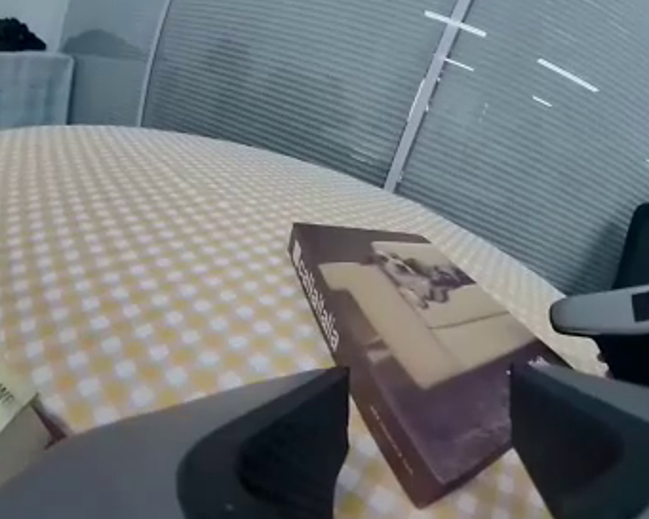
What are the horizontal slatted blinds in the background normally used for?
Blocking light and giving privacy
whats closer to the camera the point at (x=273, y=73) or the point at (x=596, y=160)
the point at (x=596, y=160)
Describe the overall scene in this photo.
A gripper with two dark jaws is reaching over a table covered with a yellow and white checkered cloth. A dark box-like or book-like item with a picture on its cover lies between the jaws. Behind the table are panels with horizontal blinds and bright light reflections.
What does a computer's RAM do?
It temporarily holds the data and programs the computer is currently using.
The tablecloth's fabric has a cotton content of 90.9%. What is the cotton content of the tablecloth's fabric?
90.9%
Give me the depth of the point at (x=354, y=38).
Maybe 69.5 cm.
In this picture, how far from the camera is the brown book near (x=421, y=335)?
Roughly 18.2 cm.
